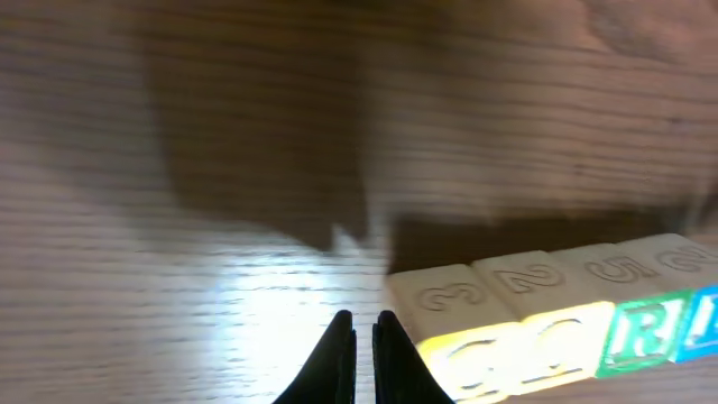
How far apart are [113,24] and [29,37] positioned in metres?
0.017

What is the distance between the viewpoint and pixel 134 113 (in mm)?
86

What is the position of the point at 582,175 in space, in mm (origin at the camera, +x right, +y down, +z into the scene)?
(75, -9, 124)

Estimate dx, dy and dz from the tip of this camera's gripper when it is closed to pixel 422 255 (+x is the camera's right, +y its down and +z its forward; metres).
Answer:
(0.021, -0.016, 0.024)

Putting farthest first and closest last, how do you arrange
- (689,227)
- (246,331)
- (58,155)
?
(689,227)
(246,331)
(58,155)

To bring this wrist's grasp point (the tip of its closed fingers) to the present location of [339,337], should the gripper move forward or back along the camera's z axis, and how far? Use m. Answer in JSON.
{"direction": "back", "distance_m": 0.018}

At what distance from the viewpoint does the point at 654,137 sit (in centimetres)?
12.5

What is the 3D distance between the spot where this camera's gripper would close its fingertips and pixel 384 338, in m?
0.020

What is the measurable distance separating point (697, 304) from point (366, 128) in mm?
117

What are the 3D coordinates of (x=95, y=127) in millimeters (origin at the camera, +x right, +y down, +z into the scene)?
(-62, -18, 85)

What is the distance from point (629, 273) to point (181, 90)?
0.143m

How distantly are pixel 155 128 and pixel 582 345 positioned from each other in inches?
5.18

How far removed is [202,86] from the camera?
87 millimetres

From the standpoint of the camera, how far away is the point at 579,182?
12.4 cm

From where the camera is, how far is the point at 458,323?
98 mm

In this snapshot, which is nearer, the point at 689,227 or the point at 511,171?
the point at 511,171

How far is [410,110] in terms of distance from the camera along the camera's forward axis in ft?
0.332

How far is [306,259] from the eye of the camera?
110 mm

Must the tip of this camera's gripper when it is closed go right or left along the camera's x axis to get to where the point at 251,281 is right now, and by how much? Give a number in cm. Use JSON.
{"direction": "left", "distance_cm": 3.2}

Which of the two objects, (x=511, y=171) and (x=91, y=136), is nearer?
(x=91, y=136)

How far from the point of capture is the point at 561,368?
0.109 metres

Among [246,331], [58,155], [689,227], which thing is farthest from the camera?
[689,227]

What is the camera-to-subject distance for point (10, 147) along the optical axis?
82 millimetres

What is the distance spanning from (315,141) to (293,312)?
55 millimetres

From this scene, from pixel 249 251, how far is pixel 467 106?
75 millimetres

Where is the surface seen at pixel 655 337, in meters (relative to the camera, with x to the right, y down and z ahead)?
(0.093, 0.043, 0.114)

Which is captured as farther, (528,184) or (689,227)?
(689,227)
